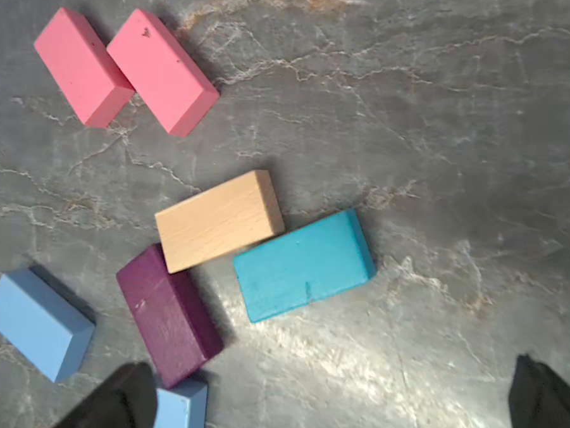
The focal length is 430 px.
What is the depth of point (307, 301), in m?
0.185
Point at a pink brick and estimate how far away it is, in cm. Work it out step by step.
Position in the image: (95, 87)
Opposite edges: (49, 21), (115, 116)
Size in pixels = sqrt((115 - 49)^2 + (116 - 21)^2) = 116 px
Real size ≈ 6.3 cm
Depth = focal length * real size / size in pixels = 430 * 6.3 / 116 = 23.4 cm
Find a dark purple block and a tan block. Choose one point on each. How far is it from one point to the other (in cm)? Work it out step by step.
Dark purple block: pixel (171, 316), depth ≈ 20.6 cm
Tan block: pixel (230, 216), depth ≈ 19.8 cm
Gap in the image plane ≈ 5.5 cm
Depth gap = 20.6 - 19.8 = 0.8 cm
Straight-line distance = sqrt(gap in the image plane^2 + depth gap^2) = sqrt(5.5^2 + 0.8^2) = 5.6 cm
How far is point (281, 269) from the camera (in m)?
0.189
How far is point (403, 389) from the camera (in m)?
0.184
